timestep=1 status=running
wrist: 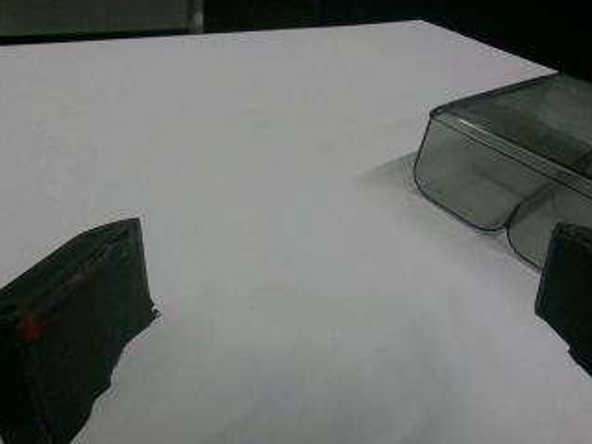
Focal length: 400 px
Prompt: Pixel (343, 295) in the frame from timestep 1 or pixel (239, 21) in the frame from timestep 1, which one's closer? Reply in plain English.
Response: Closer: pixel (343, 295) in the frame from timestep 1

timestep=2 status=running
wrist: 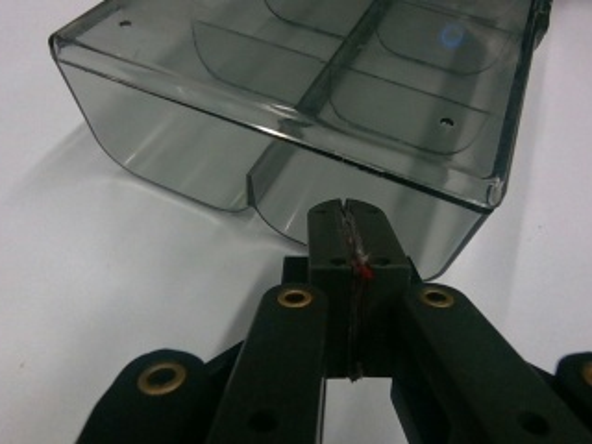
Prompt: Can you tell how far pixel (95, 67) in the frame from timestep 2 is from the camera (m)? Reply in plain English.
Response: It's 0.109 m away.

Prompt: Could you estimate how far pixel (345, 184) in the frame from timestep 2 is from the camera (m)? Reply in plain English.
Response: Somewhere near 0.093 m.

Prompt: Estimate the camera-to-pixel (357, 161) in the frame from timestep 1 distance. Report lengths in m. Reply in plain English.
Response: The depth is 0.255 m.

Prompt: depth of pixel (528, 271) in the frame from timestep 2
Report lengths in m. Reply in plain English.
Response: The depth is 0.132 m.

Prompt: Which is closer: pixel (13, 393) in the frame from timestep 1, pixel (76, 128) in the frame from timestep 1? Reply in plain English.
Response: Pixel (13, 393) in the frame from timestep 1 sits closer.

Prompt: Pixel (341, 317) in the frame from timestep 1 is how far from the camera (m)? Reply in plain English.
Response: 0.160 m or so.

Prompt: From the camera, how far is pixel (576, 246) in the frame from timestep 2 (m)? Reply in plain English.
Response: Depth: 0.139 m.

